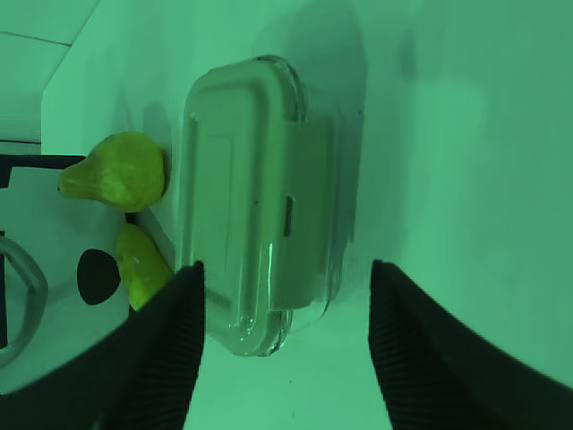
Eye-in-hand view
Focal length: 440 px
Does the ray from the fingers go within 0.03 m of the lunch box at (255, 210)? yep
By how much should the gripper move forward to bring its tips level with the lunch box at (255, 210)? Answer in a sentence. That'd be 0.083 m.
